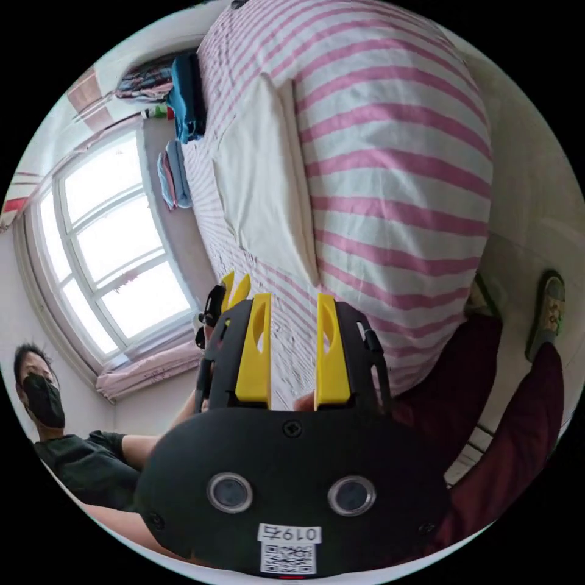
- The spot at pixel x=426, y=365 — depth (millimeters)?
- Around 188 mm.
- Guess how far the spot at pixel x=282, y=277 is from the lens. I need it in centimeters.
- 35.0 cm from the camera.
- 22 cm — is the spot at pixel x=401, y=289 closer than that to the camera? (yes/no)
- yes
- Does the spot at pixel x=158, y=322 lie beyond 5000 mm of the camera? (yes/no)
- no
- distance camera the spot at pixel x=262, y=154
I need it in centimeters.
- Close to 17.1 cm.
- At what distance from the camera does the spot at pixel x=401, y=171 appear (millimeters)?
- Close to 85 mm.
